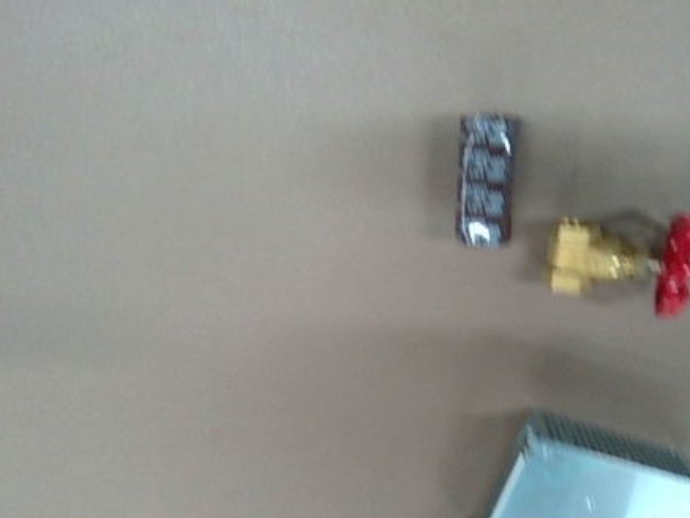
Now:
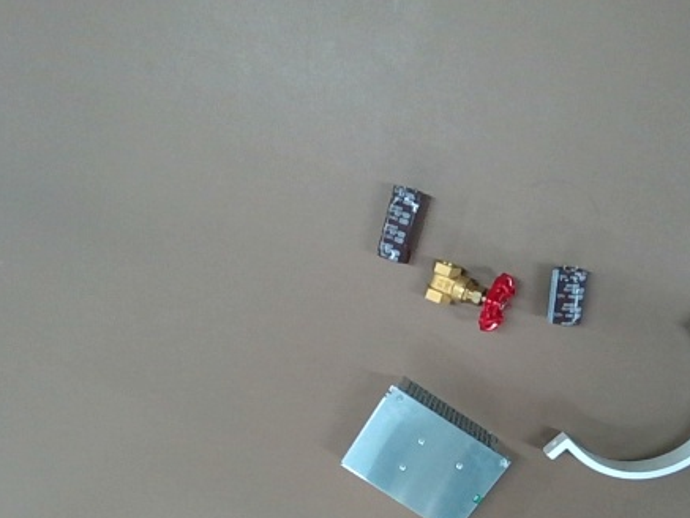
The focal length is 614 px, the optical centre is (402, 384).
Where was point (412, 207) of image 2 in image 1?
[505, 146]
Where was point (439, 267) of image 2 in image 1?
[567, 234]
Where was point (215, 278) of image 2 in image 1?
[199, 347]
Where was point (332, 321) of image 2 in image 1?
[400, 360]
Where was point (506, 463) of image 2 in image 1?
out of view
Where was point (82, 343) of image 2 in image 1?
[30, 492]
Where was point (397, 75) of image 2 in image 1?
out of view
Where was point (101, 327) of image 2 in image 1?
[50, 464]
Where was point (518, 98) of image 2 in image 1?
out of view
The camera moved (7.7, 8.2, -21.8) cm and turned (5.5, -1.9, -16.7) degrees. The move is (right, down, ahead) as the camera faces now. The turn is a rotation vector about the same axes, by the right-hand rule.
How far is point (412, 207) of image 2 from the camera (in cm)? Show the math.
Match in image 1: (505, 146)
Lens distortion: small
With the camera's turn undone = (505, 146) rotated by (-5.5, 1.9, 16.7) degrees = (577, 250)
Shift in x = 577 - 412 = 165 px
Pixels from centre = 577 - 402 = 175 px
Depth = (focal length · move right - pixels from centre · move ahead) / shift = (614 · 7.7 - 175 · (-21.8)) / 165 = (4727.8 - (-3815)) / 165 = 8542.8 / 165 = 51.8 cm
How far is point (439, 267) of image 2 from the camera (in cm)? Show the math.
Match in image 1: (567, 234)
Lens distortion: small
With the camera's turn undone = (567, 234) rotated by (-5.5, 1.9, 16.7) degrees = (614, 349)
Shift in x = 614 - 439 = 175 px
Pixels from centre = 614 - 402 = 212 px
Depth = (focal length · move right - pixels from centre · move ahead) / shift = (614 · 7.7 - 212 · (-21.8)) / 175 = (4727.8 - (-4621.6)) / 175 = 9349.4 / 175 = 53.4 cm
